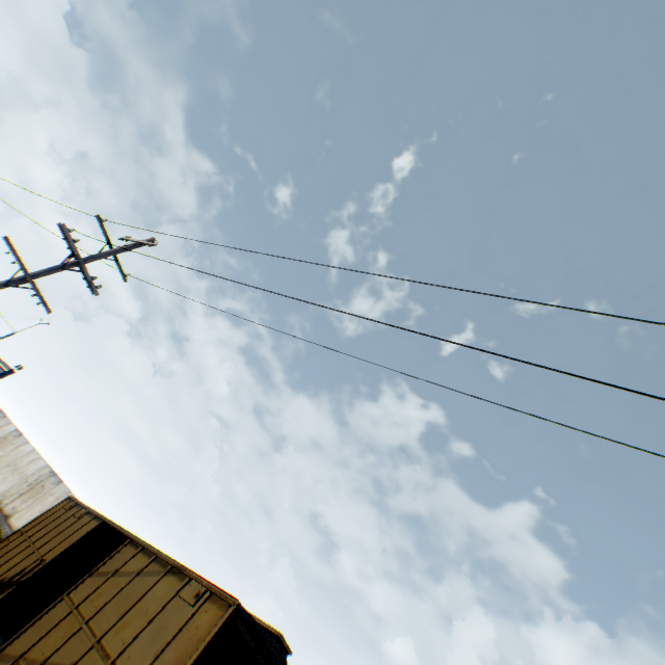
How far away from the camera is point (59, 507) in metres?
13.4

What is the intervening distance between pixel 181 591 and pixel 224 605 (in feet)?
4.19

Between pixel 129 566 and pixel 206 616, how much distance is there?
3.53 m

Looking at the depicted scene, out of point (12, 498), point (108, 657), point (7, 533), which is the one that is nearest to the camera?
point (108, 657)

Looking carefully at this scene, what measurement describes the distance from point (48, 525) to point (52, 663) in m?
8.03

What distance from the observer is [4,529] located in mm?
18719

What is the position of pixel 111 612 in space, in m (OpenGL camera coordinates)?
(-4.53, -5.74, -6.82)

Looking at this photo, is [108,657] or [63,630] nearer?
[108,657]

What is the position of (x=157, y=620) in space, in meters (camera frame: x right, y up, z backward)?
(-3.24, -5.34, -6.16)

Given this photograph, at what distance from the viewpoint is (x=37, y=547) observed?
1091 centimetres

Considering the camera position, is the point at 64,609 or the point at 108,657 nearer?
the point at 108,657

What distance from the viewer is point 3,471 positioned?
72.9 feet

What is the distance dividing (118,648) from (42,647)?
7.45 feet

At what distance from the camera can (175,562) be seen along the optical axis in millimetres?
7367

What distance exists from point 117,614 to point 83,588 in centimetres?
206

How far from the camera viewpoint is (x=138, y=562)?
26.3 feet

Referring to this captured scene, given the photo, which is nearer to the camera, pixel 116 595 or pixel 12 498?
pixel 116 595

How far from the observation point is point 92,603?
7.31 meters

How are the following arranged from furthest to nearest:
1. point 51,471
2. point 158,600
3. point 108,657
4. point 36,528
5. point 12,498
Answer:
point 51,471, point 12,498, point 36,528, point 158,600, point 108,657

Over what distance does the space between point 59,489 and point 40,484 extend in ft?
5.50

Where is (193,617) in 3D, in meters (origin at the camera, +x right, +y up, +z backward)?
(-2.46, -5.06, -5.90)

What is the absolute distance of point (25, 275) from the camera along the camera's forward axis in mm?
9547

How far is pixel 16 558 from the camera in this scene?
1077 cm
